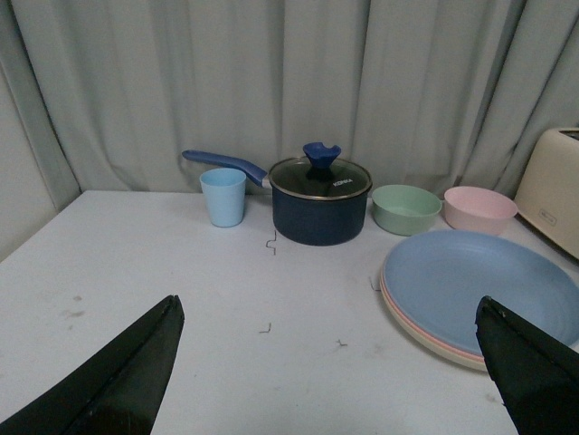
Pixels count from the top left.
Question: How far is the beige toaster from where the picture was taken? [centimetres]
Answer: That's 59.4 cm.

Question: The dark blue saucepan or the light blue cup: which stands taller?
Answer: The dark blue saucepan is taller.

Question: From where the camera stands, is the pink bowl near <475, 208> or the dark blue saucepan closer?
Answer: The dark blue saucepan is nearer the lens.

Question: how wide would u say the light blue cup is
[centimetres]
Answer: I'd estimate 6.1 cm.

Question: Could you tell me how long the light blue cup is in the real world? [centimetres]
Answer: 10.2 cm end to end.

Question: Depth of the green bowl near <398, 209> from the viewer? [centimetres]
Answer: Around 67.6 cm.

